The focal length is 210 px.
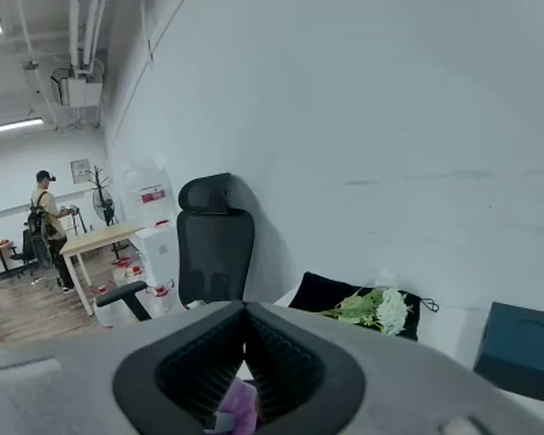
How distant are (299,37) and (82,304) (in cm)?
318.6

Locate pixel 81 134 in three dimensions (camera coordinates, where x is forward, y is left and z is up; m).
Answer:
(3.098, 3.983, 1.716)

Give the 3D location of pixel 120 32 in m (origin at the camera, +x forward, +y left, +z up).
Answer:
(1.476, 1.697, 2.140)

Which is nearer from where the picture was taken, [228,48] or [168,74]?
[228,48]

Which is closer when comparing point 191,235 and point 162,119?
point 191,235

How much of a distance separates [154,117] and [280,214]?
4.285 ft

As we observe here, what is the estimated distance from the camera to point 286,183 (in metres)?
0.67

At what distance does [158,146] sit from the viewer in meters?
1.36

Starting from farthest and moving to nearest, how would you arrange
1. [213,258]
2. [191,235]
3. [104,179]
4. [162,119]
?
[104,179] > [162,119] > [191,235] > [213,258]

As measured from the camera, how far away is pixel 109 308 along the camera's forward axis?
120.9 cm

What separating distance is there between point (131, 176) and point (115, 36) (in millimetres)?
2250

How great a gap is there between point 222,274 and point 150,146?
52.18 inches

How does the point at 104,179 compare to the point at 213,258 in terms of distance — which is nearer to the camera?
the point at 213,258

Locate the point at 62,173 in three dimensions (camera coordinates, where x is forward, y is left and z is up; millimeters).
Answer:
(2882, 4167, 815)

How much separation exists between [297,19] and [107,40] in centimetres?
316.7

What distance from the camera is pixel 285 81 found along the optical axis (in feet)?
1.83

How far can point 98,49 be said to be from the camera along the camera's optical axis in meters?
1.78

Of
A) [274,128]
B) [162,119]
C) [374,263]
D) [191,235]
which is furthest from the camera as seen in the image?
[162,119]

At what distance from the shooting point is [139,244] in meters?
1.35

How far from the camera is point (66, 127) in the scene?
9.331 feet

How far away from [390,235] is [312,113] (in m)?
0.38

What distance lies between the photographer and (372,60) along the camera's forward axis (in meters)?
0.39

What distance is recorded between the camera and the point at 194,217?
95.7 centimetres
